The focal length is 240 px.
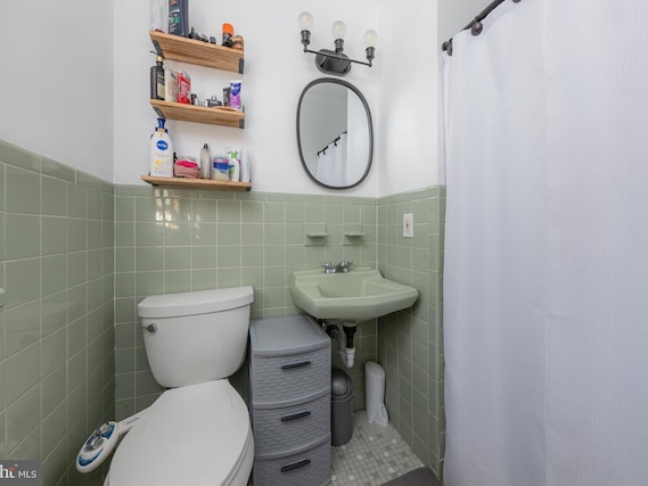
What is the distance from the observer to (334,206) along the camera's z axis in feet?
4.77

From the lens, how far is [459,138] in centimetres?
95

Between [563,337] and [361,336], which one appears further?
[361,336]

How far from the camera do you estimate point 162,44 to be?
1.10 meters

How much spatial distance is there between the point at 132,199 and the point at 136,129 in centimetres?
34

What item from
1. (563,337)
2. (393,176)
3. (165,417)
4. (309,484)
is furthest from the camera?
(393,176)

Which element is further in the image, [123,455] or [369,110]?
[369,110]

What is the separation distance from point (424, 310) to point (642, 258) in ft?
2.34

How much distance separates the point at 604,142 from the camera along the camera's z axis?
577mm

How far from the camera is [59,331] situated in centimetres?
78

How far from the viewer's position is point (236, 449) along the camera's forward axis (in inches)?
28.8

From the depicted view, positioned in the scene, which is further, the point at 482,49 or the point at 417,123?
the point at 417,123

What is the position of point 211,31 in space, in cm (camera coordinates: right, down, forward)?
(-57, -108, 124)

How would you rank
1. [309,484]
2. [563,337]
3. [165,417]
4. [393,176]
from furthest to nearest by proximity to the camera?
[393,176]
[309,484]
[165,417]
[563,337]

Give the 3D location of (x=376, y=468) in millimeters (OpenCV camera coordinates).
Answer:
(251, 1072, 1148)

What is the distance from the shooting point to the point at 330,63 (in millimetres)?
1381

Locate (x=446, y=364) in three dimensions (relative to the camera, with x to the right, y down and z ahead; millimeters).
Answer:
(519, 513, 1013)

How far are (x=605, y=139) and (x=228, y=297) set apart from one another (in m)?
1.32

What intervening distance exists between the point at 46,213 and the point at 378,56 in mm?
1752

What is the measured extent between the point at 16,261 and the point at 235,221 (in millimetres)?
745

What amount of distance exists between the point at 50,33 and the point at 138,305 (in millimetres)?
963

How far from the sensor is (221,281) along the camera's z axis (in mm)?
1264

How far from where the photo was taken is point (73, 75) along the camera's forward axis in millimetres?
857
